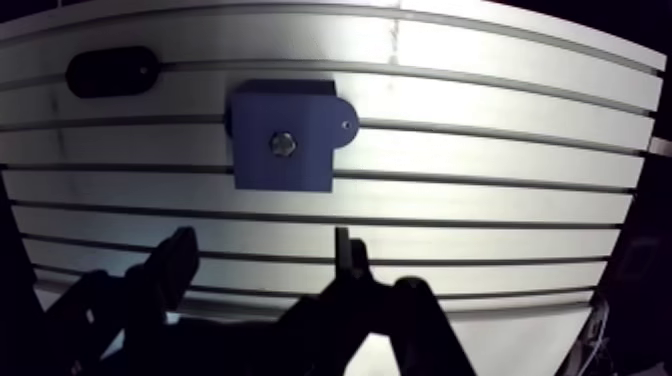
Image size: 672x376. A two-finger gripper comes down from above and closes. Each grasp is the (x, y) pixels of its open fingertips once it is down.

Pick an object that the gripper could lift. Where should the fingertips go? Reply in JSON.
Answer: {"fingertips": [[109, 37], [112, 106]]}

